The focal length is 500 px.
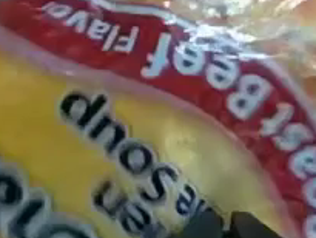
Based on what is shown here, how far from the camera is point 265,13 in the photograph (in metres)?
0.13

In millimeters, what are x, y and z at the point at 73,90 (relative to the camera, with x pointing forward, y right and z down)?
(115, -19, -6)

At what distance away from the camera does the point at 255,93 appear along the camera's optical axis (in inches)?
4.73

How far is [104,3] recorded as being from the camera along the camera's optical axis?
0.12 m

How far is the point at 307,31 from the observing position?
128 mm

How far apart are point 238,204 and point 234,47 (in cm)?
3.7

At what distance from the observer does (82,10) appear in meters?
0.12

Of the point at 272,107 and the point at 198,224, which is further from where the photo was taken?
the point at 272,107

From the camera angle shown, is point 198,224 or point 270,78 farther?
point 270,78

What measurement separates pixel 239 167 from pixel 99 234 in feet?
0.12

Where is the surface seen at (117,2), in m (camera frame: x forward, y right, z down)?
(0.121, -0.009, -0.027)

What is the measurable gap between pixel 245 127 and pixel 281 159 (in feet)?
0.04

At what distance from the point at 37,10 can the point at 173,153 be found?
0.04 metres

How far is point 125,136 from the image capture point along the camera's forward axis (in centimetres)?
11.5

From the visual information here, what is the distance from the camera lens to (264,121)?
4.72 inches

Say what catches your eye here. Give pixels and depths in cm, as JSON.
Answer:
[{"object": "red roast-beef packet", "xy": [161, 141], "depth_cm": 11.6}]

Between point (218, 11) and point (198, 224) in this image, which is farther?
point (218, 11)

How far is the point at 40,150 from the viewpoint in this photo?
0.372 ft
